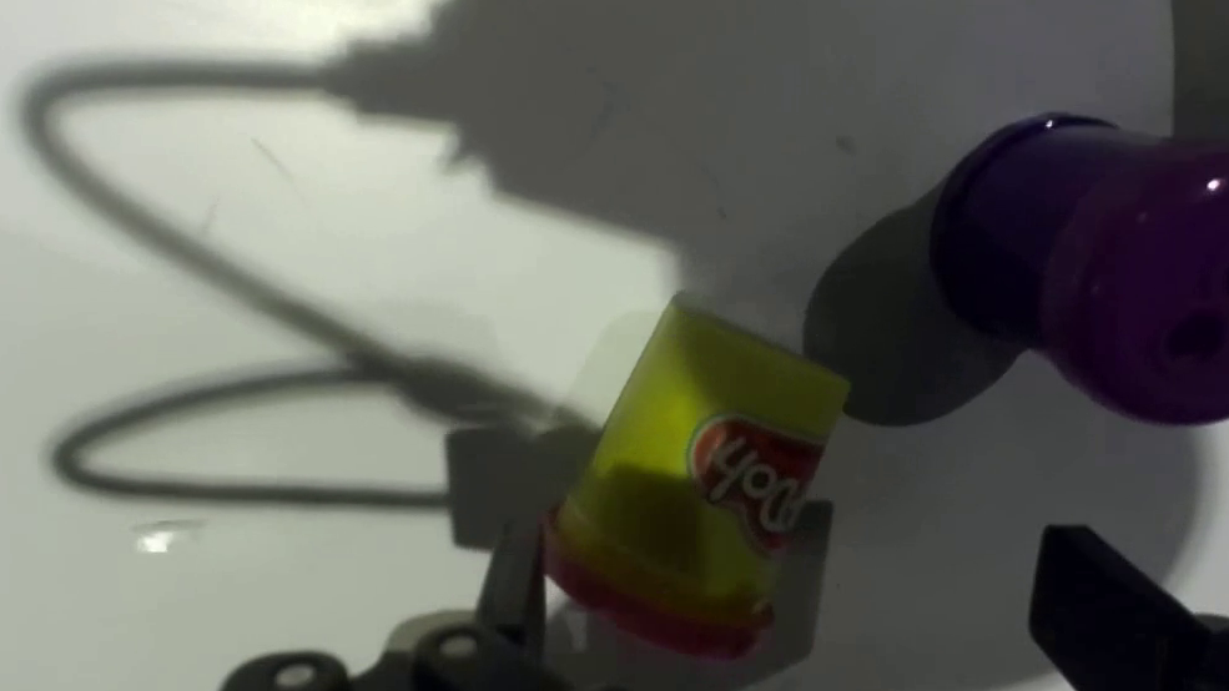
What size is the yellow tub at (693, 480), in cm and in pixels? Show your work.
Physical size ≈ 5.8 cm
Edges: (628, 633), (769, 340)
Apparent size = √((769 - 628)² + (633 - 340)²) = 325 px
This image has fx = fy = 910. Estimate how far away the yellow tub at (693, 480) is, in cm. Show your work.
Depth = focal length × physical size / apparent size = 910 × 5.8 / 325 = 16.2 cm
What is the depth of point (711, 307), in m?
0.194
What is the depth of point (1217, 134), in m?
0.188
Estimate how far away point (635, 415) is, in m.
0.168
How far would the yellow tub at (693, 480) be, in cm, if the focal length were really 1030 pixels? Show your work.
Depth = focal length × physical size / apparent size = 1030 × 5.8 / 325 = 18.4 cm
